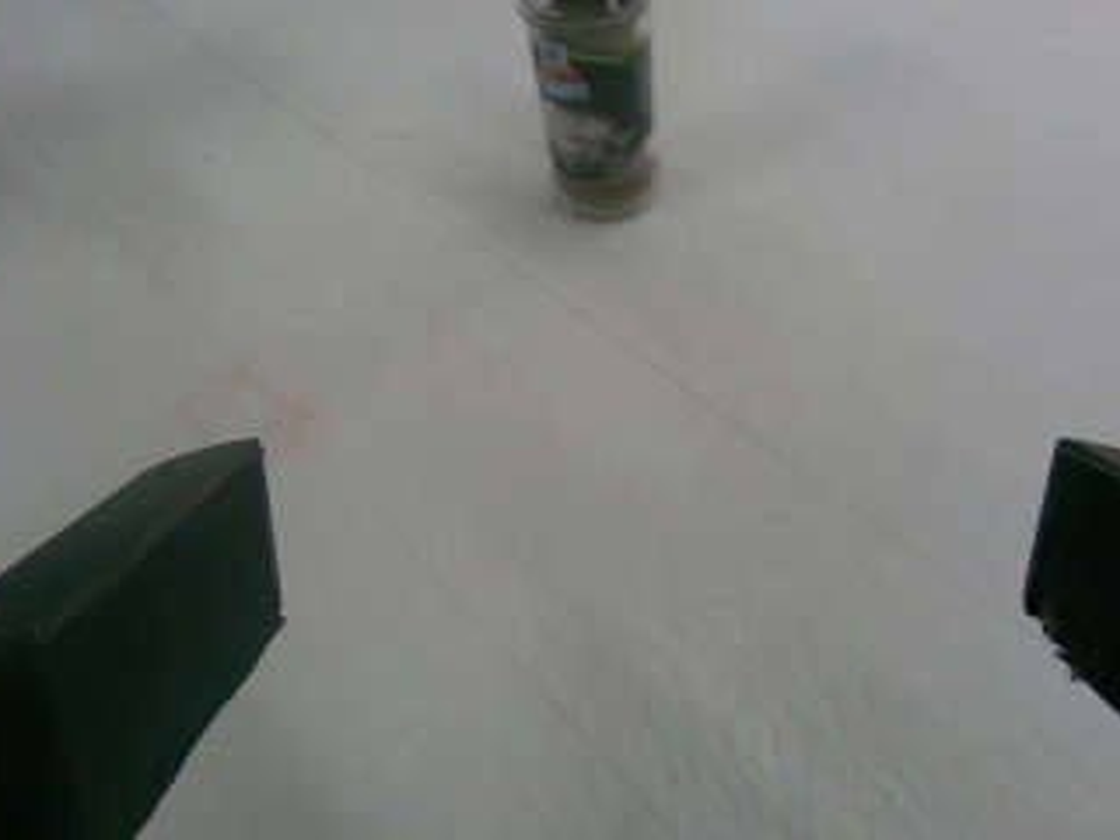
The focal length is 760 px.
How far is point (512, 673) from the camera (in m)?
0.192
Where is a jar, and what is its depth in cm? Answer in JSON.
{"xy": [593, 113], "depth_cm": 23.8}
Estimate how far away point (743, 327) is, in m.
0.245
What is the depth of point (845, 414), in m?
0.223
